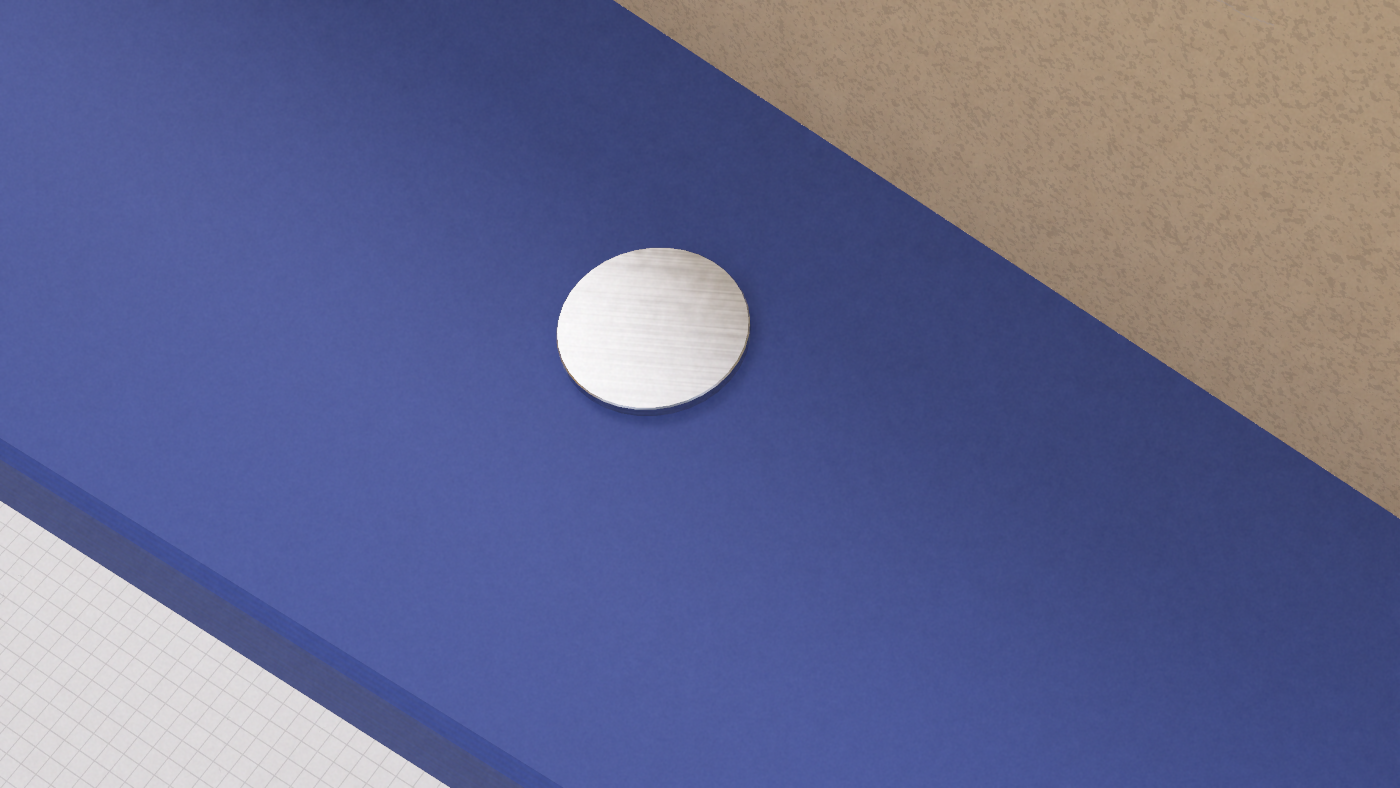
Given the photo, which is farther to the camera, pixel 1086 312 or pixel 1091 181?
pixel 1086 312

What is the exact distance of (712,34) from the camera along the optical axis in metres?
0.264

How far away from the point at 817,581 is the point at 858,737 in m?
0.021

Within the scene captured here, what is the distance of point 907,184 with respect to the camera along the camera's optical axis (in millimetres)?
253

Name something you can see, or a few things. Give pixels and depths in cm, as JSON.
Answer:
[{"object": "coin", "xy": [653, 331], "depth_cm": 24.4}]

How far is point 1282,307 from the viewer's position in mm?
211

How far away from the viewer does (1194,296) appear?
22.2cm

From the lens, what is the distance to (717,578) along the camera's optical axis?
0.743ft

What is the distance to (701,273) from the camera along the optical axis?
0.248m

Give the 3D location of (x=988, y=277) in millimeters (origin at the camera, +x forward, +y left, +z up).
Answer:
(246, -38, 15)

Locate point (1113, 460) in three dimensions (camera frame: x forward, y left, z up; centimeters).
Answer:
(23.0, -5.1, -0.8)

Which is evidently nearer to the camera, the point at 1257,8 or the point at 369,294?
the point at 1257,8

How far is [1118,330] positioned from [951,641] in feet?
0.161

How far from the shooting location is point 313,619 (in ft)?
0.750

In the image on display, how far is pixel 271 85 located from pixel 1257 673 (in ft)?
0.534

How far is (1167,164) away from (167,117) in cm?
14.8

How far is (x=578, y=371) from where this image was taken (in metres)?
0.242

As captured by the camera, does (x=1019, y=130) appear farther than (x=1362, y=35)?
Yes
